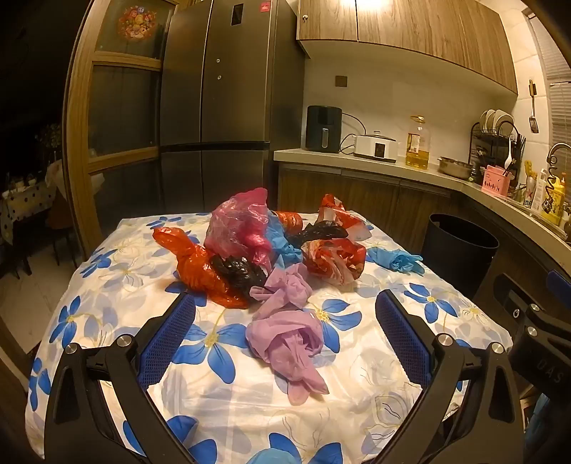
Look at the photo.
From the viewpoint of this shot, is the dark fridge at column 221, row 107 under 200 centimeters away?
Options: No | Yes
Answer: Yes
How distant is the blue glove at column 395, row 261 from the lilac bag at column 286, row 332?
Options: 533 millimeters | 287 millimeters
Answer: 287 millimeters
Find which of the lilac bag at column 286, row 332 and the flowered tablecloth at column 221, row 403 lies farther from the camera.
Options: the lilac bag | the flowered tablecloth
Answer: the lilac bag
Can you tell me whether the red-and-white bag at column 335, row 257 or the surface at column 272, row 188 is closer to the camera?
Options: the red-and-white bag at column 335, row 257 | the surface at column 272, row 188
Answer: the red-and-white bag at column 335, row 257
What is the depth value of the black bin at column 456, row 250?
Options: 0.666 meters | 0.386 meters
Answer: 0.386 meters
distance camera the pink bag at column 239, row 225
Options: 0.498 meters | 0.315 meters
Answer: 0.315 meters
